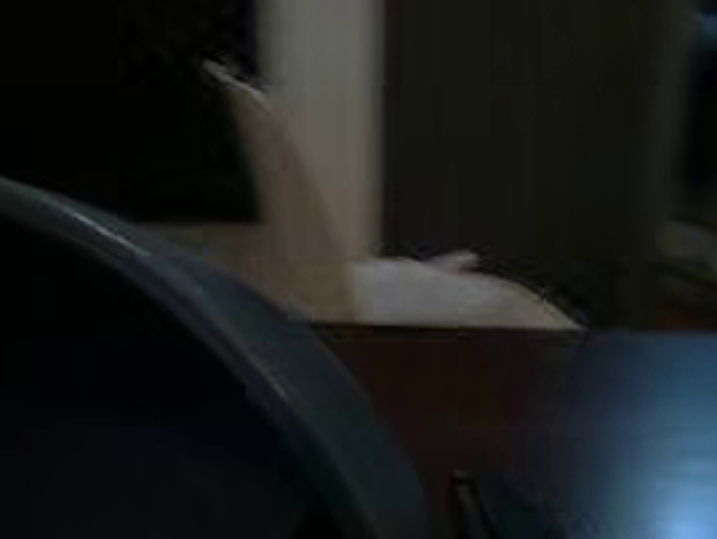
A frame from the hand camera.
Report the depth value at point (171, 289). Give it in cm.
~7.4 cm.
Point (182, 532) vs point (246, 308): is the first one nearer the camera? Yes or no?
No.
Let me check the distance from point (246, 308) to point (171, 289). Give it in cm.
~1.1 cm.
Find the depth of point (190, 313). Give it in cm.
~7.3 cm.
